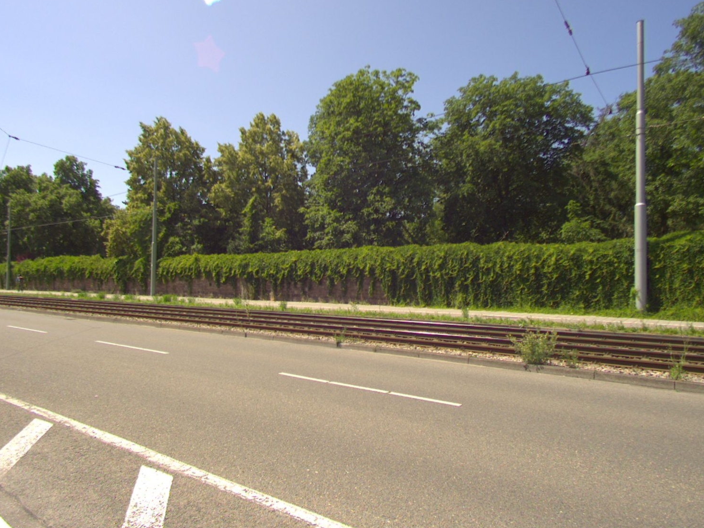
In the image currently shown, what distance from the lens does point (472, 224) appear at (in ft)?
96.5

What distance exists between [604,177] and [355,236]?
2169 cm

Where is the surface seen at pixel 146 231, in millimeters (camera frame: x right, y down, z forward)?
(-16550, -2566, 37175)

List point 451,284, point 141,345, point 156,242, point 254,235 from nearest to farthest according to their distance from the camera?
point 141,345, point 451,284, point 254,235, point 156,242

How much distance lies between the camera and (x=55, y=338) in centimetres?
1126

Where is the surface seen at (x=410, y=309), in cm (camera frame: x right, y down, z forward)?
(263, 201, 2177)

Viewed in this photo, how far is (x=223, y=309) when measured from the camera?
23204 mm

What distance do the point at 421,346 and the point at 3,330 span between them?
38.7 feet

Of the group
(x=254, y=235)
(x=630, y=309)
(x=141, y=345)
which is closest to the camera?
(x=141, y=345)

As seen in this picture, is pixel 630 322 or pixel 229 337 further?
pixel 630 322

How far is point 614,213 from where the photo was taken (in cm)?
4135

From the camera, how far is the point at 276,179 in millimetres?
40710

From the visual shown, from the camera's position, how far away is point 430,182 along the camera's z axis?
2824 cm

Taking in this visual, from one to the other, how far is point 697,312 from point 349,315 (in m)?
11.7

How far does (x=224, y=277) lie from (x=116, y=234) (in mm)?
13835

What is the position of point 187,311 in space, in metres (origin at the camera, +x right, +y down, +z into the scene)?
(-7.60, 2.14, 21.33)

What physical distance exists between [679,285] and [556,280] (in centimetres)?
389

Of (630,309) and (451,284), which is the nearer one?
(630,309)

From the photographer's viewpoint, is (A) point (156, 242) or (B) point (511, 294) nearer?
(B) point (511, 294)

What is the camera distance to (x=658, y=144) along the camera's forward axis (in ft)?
77.0

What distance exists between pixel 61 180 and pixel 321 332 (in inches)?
2543

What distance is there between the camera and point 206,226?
39.2 meters

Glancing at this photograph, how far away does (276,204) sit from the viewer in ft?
125
